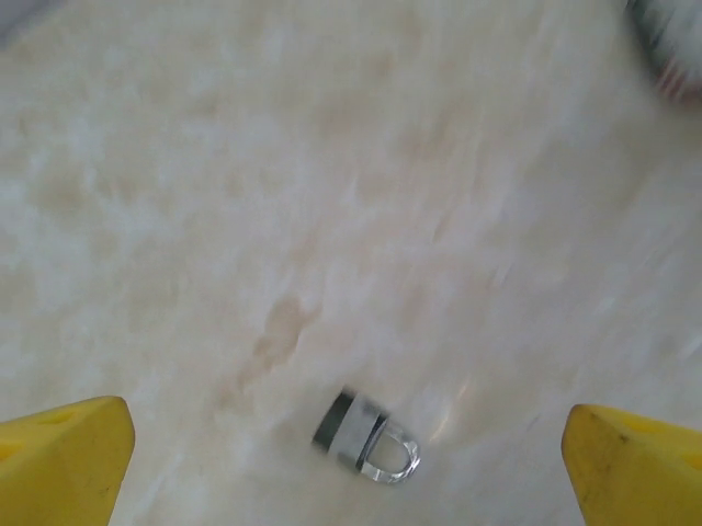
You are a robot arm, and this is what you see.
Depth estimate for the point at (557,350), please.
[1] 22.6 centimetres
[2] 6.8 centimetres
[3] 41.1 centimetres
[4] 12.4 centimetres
[1] 22.6 centimetres
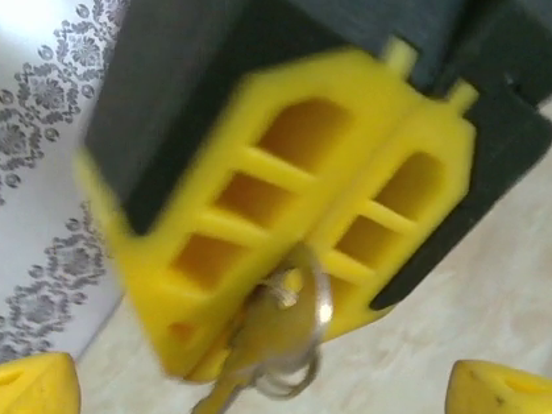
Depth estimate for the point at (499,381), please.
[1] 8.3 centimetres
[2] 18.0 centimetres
[1] 8.3 centimetres
